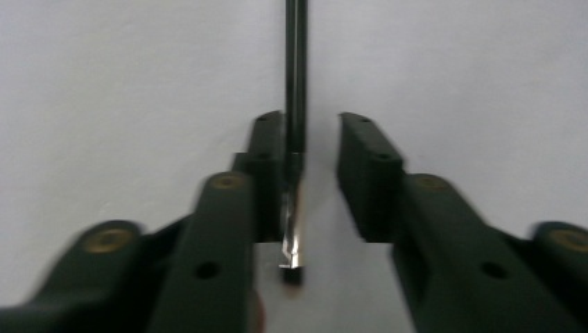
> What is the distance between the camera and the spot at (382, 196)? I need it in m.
0.080
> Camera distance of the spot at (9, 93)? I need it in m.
0.108
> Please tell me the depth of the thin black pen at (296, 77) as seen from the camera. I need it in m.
0.106
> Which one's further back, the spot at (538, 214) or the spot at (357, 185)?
spot at (538, 214)
